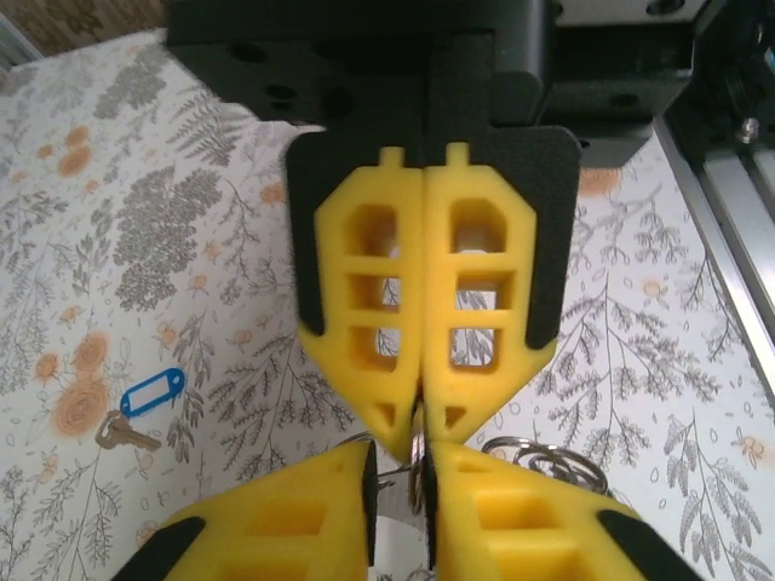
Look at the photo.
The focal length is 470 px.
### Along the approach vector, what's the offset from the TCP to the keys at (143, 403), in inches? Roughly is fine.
Something like 7 inches.

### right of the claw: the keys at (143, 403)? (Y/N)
N

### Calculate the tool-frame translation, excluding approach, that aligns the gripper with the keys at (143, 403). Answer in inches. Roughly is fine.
Shift 7 inches to the left and 6 inches down.

